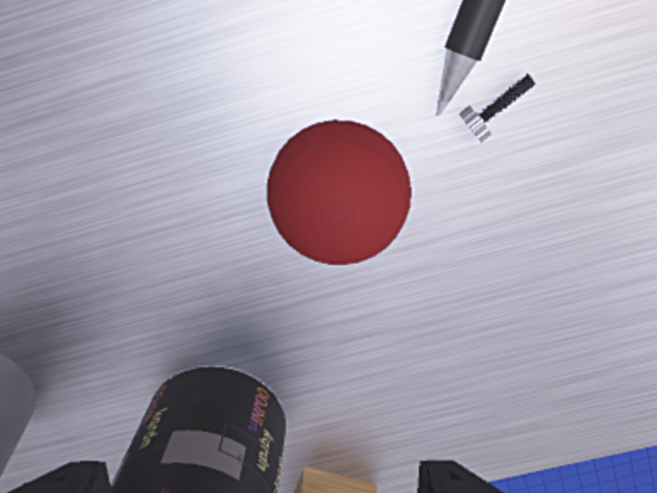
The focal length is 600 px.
point [514, 327]/the ball seen at [339, 192] closer to camera: The ball seen at [339, 192].
point [548, 184]/the marker seen at [480, 11] closer to camera: The marker seen at [480, 11].
the can seen at [198, 487]/point [567, 296] closer to camera: The can seen at [198, 487].
